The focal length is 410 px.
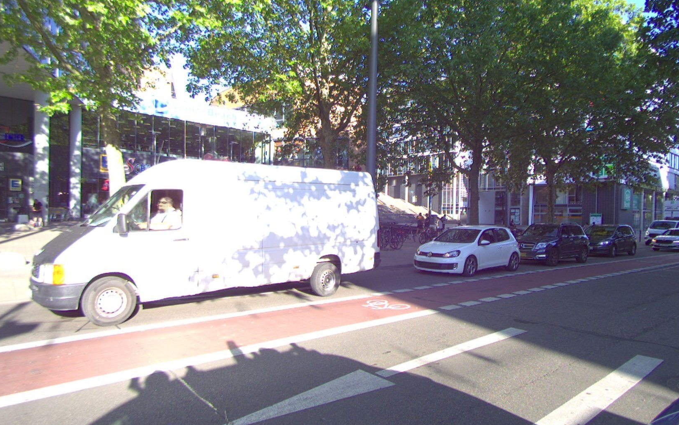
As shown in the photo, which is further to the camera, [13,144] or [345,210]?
[13,144]

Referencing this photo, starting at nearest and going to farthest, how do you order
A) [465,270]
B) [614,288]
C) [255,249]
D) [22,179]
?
1. [255,249]
2. [614,288]
3. [465,270]
4. [22,179]

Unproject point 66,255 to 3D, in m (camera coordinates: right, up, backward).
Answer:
(-3.72, -0.56, -5.51)

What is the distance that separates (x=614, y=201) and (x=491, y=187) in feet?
68.0

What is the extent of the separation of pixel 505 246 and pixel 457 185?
6144cm

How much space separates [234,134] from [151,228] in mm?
44739

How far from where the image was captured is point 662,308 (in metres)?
7.41

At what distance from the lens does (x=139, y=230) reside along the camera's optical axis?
238 inches

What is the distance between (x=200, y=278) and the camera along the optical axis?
6632 millimetres

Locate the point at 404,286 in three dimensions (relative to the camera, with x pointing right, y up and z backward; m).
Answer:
(1.52, -1.67, -9.63)

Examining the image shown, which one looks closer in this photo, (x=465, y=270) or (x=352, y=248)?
(x=352, y=248)

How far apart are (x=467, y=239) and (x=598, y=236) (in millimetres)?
12688

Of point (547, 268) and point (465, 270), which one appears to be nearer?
point (465, 270)

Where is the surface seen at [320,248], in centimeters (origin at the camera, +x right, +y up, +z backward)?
(-38, -70, -828)

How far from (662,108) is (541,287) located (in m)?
25.7

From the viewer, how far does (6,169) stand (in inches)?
1103

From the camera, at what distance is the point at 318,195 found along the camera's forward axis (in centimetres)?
834

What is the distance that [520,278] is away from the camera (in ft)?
36.8

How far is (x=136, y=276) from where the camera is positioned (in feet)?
19.6

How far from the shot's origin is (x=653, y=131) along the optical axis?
90.1ft

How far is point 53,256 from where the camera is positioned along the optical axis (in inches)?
218

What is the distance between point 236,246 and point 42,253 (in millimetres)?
2773

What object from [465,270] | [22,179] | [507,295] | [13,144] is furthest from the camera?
[13,144]
